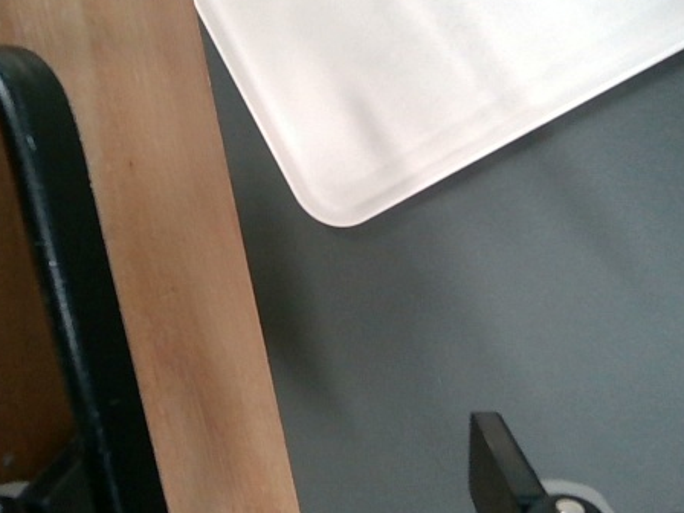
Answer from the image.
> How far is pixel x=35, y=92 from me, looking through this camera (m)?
Around 0.108 meters
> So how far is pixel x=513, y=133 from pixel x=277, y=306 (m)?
Around 0.197 meters
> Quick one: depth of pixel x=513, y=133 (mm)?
Around 320 millimeters
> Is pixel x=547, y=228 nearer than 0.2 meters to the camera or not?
No
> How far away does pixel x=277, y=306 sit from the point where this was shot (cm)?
Around 41.6 centimeters
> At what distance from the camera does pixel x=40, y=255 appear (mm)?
Around 106 millimeters
